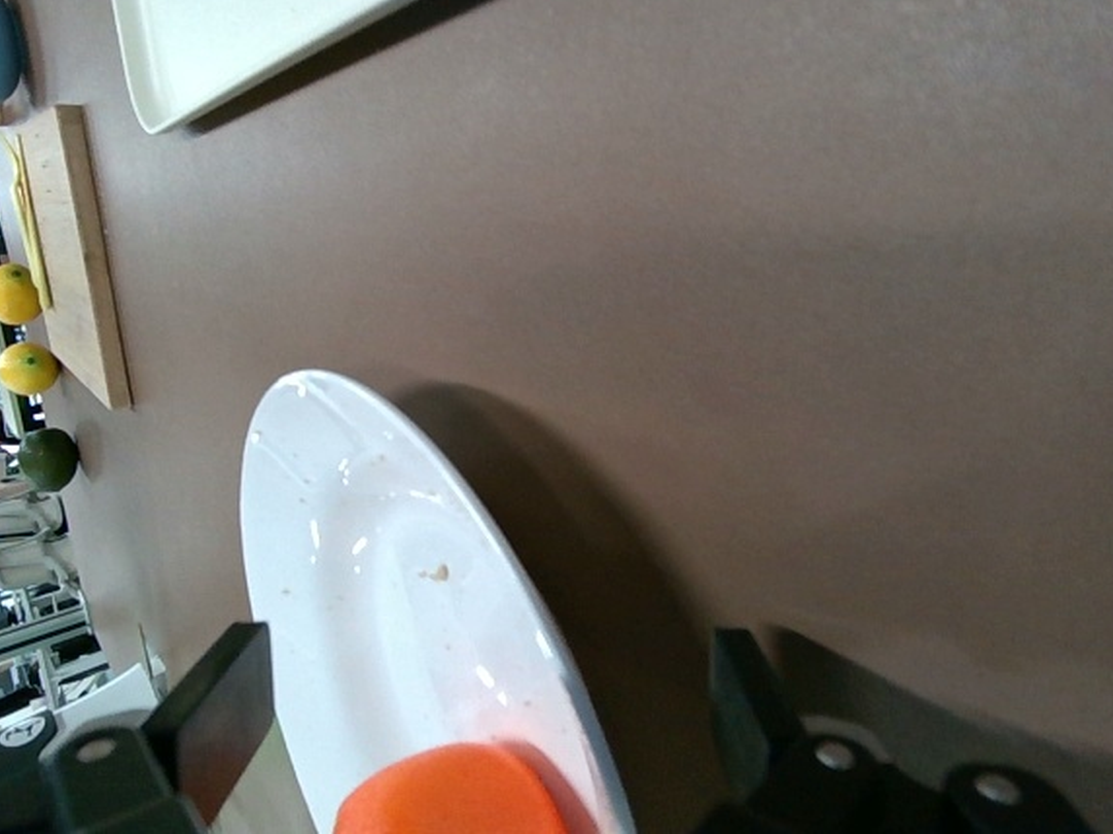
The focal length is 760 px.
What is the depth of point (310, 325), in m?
0.299
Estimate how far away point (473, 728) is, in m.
0.233
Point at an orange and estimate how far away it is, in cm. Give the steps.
Pixel: (458, 786)
Edge pixels: (357, 788), (543, 788)
Span in the image = 543 - 357 = 186 px
True span: about 4.8 cm
Depth = focal length * true span / span in the image = 760 * 4.8 / 186 = 19.6 cm
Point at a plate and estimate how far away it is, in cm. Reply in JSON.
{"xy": [415, 638], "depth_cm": 25.7}
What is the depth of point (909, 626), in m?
0.128
